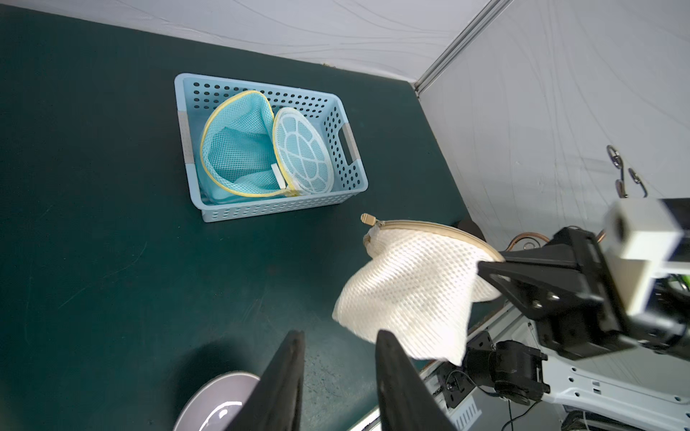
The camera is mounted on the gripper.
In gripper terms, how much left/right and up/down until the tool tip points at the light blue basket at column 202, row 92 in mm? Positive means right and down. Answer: [-225, -68]
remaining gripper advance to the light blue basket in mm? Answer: 370
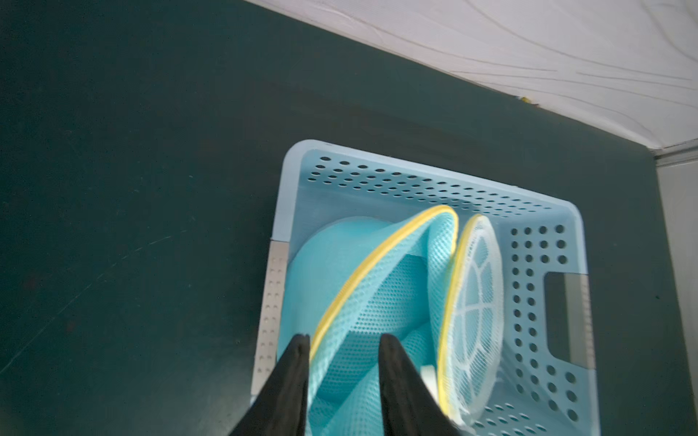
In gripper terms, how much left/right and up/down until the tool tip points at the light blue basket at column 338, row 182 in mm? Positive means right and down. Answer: [-6, -9]
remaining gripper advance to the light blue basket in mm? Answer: 146
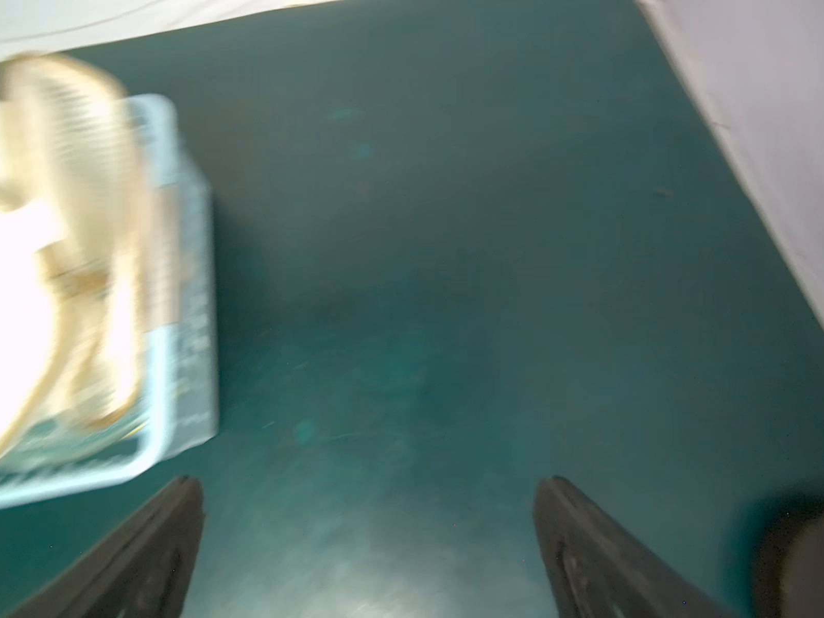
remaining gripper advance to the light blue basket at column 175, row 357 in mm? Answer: 98
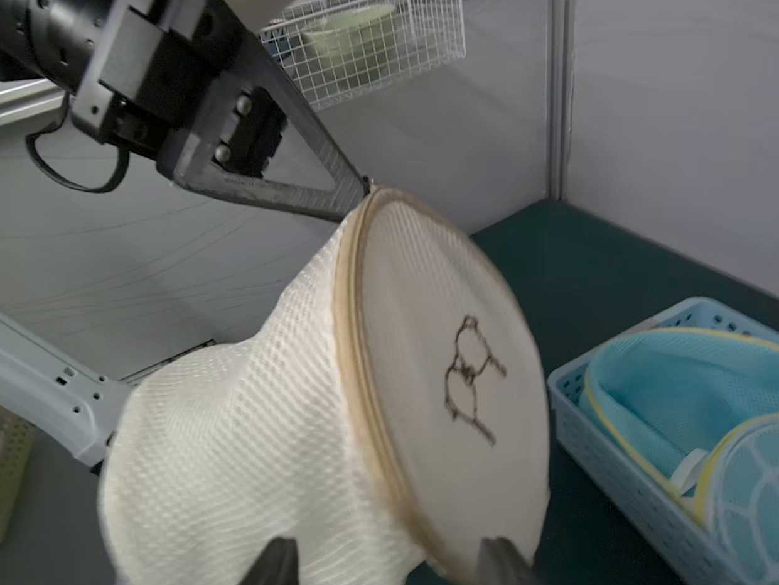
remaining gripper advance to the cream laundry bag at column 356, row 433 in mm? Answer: 26
